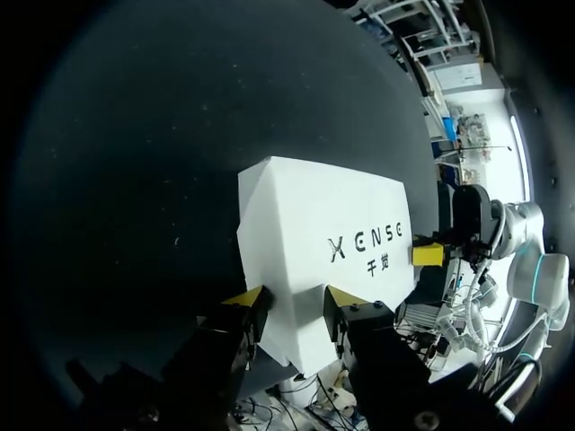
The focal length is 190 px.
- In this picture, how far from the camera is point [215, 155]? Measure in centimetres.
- About 11.7 centimetres
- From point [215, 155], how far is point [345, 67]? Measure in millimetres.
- About 251 millimetres
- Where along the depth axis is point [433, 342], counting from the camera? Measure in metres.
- About 1.191 metres
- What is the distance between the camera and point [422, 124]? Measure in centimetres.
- About 46.6 centimetres
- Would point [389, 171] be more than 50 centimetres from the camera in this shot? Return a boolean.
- False
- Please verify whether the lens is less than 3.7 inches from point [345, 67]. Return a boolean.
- False
